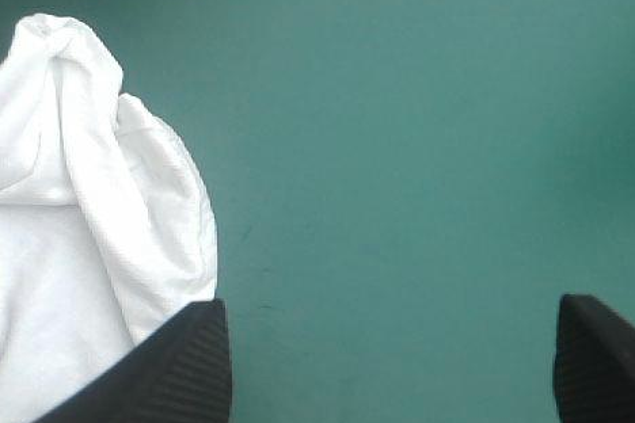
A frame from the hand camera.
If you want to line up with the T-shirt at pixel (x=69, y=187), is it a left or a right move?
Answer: Left.
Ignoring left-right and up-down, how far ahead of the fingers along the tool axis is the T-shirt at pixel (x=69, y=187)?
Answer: 0.238 metres.
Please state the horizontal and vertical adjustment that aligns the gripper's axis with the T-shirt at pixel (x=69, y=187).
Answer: Left: 0.171 metres and down: 0.067 metres.
